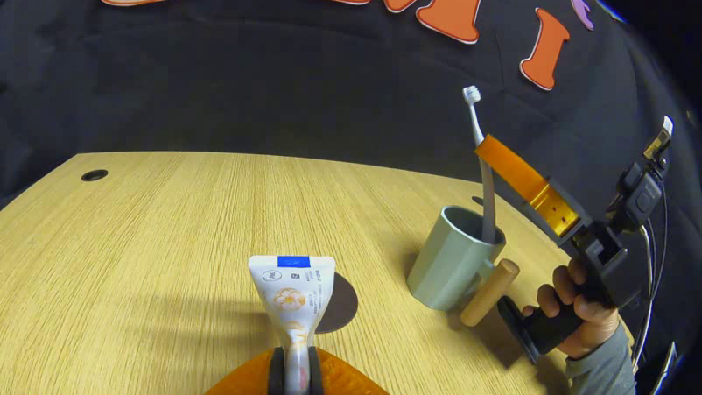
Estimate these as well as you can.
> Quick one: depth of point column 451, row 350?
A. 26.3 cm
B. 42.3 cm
A. 26.3 cm
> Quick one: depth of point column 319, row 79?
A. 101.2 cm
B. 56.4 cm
B. 56.4 cm
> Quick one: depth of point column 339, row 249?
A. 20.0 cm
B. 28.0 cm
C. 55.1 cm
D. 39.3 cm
D. 39.3 cm
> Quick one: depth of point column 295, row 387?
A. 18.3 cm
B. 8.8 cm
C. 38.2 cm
B. 8.8 cm
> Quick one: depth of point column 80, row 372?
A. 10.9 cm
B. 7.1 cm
A. 10.9 cm
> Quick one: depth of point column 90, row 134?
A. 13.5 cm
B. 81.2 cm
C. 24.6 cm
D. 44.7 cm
D. 44.7 cm
